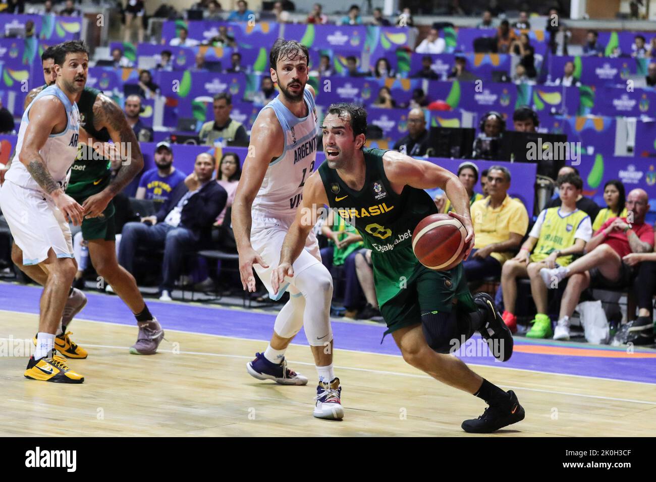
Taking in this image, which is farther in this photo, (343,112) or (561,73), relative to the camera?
(561,73)

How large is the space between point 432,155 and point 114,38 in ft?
48.8

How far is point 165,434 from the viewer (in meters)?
4.27

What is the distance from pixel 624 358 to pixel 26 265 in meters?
4.65

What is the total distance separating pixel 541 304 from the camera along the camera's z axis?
8.59 metres

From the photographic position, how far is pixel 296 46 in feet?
16.6

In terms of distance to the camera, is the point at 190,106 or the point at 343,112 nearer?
the point at 343,112

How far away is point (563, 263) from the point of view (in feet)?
28.8

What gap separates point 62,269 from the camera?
574 centimetres

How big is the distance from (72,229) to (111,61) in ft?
31.4

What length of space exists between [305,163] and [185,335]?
2.82 m

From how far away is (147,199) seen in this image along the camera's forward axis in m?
10.7

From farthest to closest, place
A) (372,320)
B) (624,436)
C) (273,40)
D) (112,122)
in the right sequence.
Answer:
1. (273,40)
2. (372,320)
3. (112,122)
4. (624,436)

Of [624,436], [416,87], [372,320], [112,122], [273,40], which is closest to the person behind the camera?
[624,436]

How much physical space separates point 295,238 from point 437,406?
1309 millimetres

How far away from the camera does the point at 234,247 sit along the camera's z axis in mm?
9984

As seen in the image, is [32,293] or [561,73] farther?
[561,73]

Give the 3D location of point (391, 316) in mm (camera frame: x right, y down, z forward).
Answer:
(322, 386, 4703)

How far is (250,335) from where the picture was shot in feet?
26.2

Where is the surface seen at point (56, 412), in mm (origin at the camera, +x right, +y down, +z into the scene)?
(-1382, 871, 4699)

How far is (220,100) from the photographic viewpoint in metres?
11.4

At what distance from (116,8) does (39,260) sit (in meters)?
18.7

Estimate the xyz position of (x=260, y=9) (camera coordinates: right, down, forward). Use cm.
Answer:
(-170, -578, 2311)
